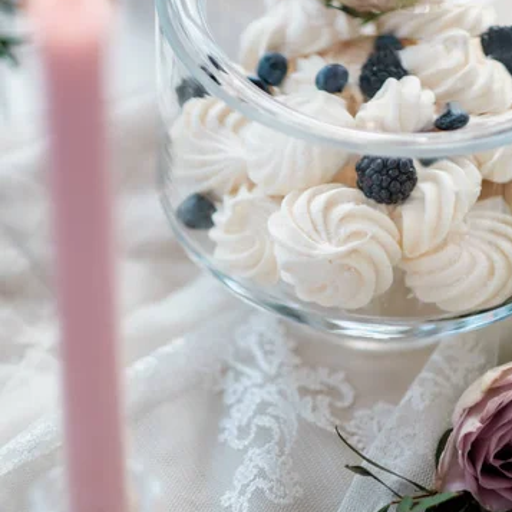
Measure how much further back the blackberry @ (386,178) is relative to the pink taper candle @ (85,208).
Taking the pink taper candle @ (85,208) as the reference, the blackberry @ (386,178) is farther away by 21.9cm.
I'd like the distance from the camera to the meringue cookie @ (476,264).
The scene depth at the meringue cookie @ (476,264) is 77.9cm.
Distance of the surface at (211,397) from the lens?
The distance from the camera to the surface at (211,397) is 82.4cm.
camera to the surface at (266,468) distance pls
Judging by eye, the surface at (266,468) is 79.3cm from the camera.
Distance of the surface at (172,7) from the lens?
The surface at (172,7) has a depth from the camera of 79.3cm.
Tell me the distance from the viewpoint to the surface at (387,220).
From where the picture was taken, the surface at (387,220) is about 76.5cm away.
Give me the direct distance from the surface at (387,220) to the blackberry @ (386,178).
The distance from the surface at (387,220) to the blackberry @ (386,178) is 1.9cm.
